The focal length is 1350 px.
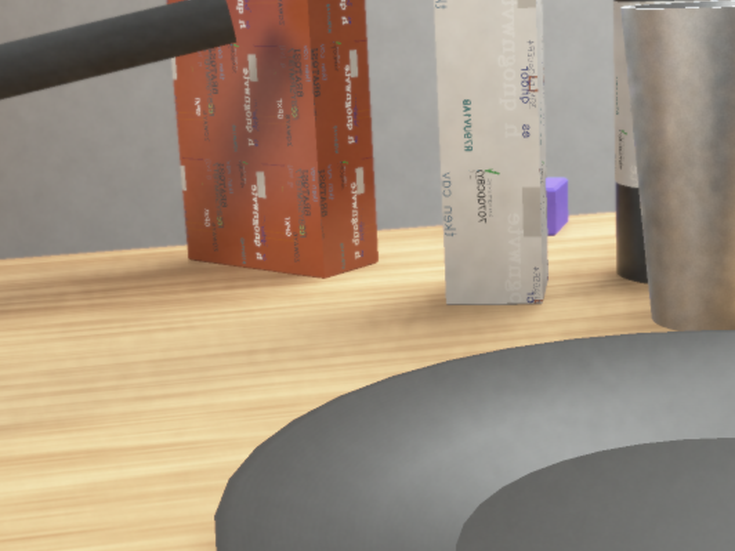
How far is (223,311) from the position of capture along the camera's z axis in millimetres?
549

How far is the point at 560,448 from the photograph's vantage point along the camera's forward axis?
357 millimetres

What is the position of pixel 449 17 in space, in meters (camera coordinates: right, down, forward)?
(0.031, -0.098, 0.512)

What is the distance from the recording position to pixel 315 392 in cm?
43.6

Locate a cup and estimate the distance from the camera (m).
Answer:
(720, 153), 0.455 m

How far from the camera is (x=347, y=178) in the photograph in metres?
0.60

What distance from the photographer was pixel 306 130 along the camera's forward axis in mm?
585

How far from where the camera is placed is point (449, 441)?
1.155 feet

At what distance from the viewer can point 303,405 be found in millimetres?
424

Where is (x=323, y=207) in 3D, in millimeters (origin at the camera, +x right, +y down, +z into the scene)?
(-19, -29, 591)

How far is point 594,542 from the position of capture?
302 millimetres

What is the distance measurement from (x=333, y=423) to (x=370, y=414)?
0.01 metres
